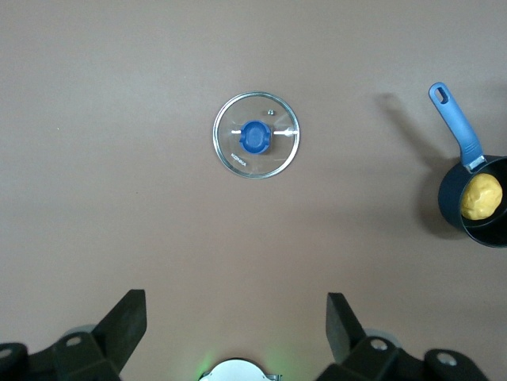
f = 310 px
object width the lid seen at <257, 136>:
17.1 centimeters
the potato seen at <482, 198> z distance from camera:
56.1 centimeters
